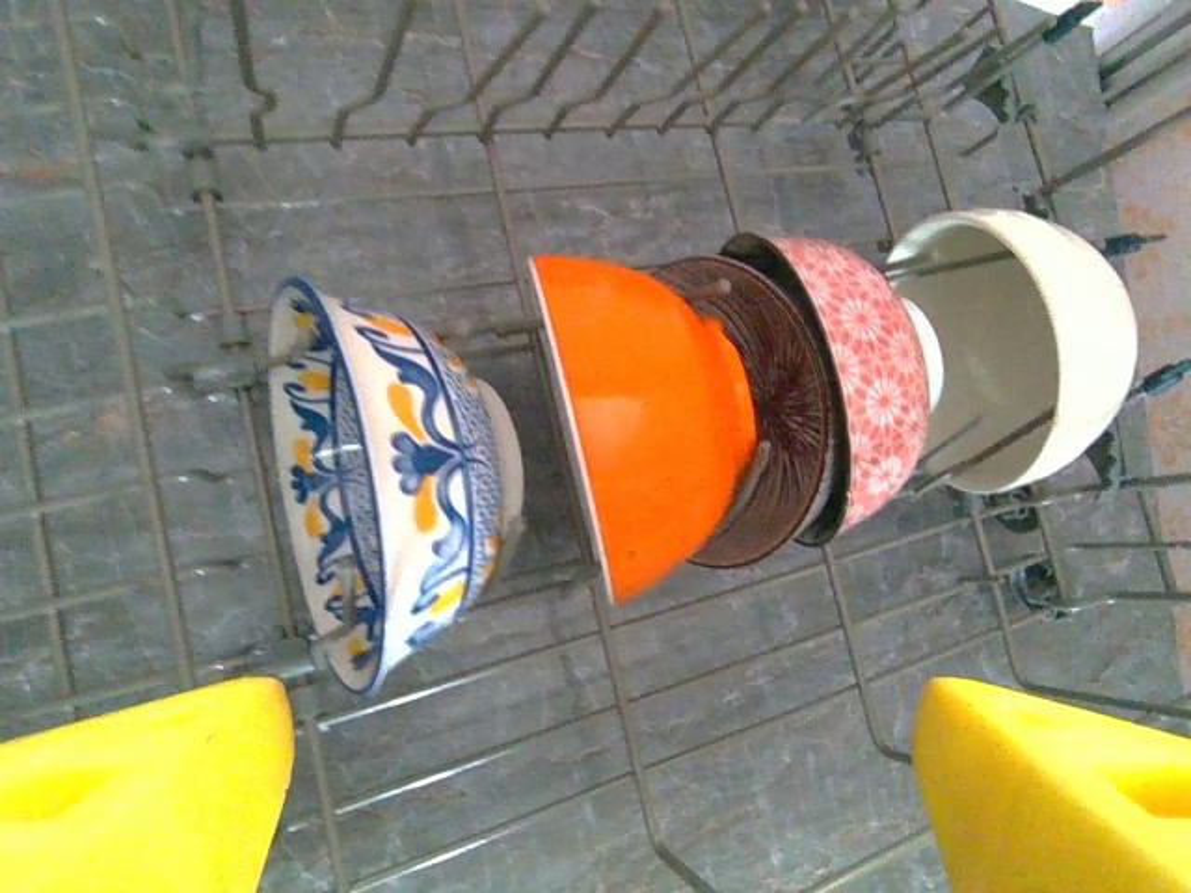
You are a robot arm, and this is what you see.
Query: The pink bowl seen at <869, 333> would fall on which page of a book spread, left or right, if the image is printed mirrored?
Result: left
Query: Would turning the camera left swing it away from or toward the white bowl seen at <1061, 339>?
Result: away from
